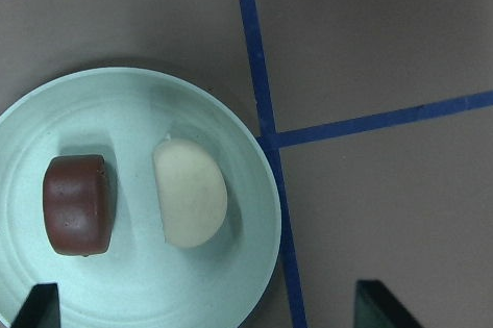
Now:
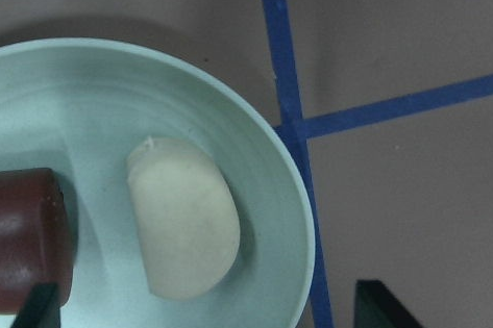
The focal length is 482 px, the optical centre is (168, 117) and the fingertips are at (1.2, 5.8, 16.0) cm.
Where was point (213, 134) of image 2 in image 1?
[212, 139]
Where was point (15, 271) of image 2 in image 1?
[76, 219]
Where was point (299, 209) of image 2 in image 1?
[270, 192]
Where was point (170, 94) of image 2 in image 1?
[184, 109]
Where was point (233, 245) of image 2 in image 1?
[223, 208]
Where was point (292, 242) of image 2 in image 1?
[266, 219]
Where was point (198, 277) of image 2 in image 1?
[198, 229]
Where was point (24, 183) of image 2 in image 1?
[85, 162]
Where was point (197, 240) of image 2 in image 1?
[198, 201]
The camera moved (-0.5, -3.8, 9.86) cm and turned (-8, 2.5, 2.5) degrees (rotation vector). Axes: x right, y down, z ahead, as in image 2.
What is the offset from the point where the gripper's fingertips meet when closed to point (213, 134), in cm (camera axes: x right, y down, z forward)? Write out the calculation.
In image 1: (212, 139)
Lens distortion: small
Corrected for the turn = (212, 139) rotated by (8, -2.5, -2.5) degrees = (190, 70)
Shift in y = 70 - 134 = -64 px
Pixels from centre = 70 - 117 = -47 px
Depth = (focal length * move down - pixels from centre * move ahead) / shift = (482 * (-3.8) - (-47) * 9.86) / (-64) = (-1831.6 - (-463.42)) / (-64) = -1368.18 / (-64) = 21.4 cm
Right of the camera = (x - centre x) * depth / focal length = (213 - 168) * 21.4 / 482 = 2.0 cm
Down from the camera = (y - centre y) * depth / focal length = (134 - 117) * 21.4 / 482 = 0.8 cm
Offset = (right, down, depth) - fingertips = (2.0, 0.8, 21.4) - (1.2, 5.8, 16.0) = (0.8, -5.0, 5.4) cm
If I closed now, would that point be between the fingertips? no
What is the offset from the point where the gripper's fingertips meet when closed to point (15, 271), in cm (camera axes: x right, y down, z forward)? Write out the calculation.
In image 1: (76, 219)
Lens distortion: small
Corrected for the turn = (76, 219) rotated by (8, -2.5, -2.5) degrees = (59, 155)
Shift in y = 155 - 271 = -116 px
Pixels from centre = 155 - 117 = 38 px
Depth = (focal length * move down - pixels from centre * move ahead) / shift = (482 * (-3.8) - 38 * 9.86) / (-116) = (-1831.6 - 374.68) / (-116) = -2206.28 / (-116) = 19.0 cm
Right of the camera = (x - centre x) * depth / focal length = (15 - 168) * 19.0 / 482 = -6.0 cm
Down from the camera = (y - centre y) * depth / focal length = (271 - 117) * 19.0 / 482 = 6.1 cm
Offset = (right, down, depth) - fingertips = (-6.0, 6.1, 19.0) - (1.2, 5.8, 16.0) = (-7.2, 0.3, 3.0) cm
If I closed now, would that point be between the fingertips? no
